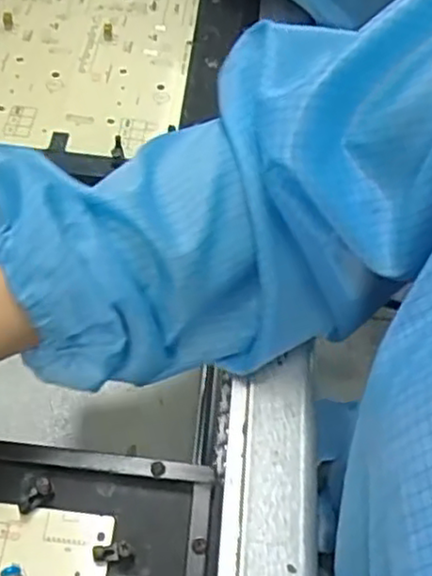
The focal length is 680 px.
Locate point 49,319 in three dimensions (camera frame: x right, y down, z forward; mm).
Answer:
(-72, 14, 295)

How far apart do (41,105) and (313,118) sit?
0.269 m

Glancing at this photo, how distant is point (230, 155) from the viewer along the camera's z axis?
33.5 cm

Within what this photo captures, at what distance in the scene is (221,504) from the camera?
356 mm

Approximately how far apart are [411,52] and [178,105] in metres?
0.239

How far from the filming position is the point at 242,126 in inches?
13.09

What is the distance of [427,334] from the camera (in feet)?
0.866

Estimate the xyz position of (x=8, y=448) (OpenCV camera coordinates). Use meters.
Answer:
(-0.108, 0.083, 0.354)

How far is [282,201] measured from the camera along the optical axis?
32.0 centimetres

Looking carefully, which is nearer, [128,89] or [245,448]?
[245,448]

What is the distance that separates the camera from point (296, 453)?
0.368m

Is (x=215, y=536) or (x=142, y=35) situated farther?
(x=142, y=35)

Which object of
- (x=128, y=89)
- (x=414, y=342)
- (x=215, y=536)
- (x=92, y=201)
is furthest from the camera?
(x=128, y=89)

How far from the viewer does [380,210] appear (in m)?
0.327

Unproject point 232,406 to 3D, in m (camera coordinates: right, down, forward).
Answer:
(0.009, 0.066, 0.386)

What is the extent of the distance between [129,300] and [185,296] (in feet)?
0.099

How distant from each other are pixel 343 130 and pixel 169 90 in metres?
0.237

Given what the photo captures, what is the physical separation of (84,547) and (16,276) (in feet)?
0.471

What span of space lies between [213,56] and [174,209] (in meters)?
0.276

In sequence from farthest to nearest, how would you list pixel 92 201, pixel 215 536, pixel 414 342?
pixel 215 536
pixel 92 201
pixel 414 342

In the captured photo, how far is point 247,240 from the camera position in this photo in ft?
1.115

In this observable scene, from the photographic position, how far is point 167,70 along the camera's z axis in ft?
1.752

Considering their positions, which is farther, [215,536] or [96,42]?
[96,42]
